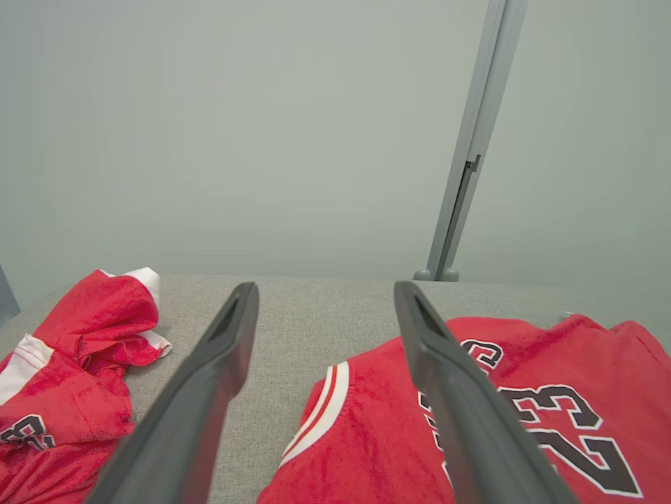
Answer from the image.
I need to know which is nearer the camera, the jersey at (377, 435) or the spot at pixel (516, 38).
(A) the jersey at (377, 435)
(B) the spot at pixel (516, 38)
A
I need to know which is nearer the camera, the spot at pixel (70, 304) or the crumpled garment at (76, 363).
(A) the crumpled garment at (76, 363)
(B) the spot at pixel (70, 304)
A
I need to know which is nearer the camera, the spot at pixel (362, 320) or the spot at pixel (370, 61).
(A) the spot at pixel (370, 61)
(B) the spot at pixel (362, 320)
B
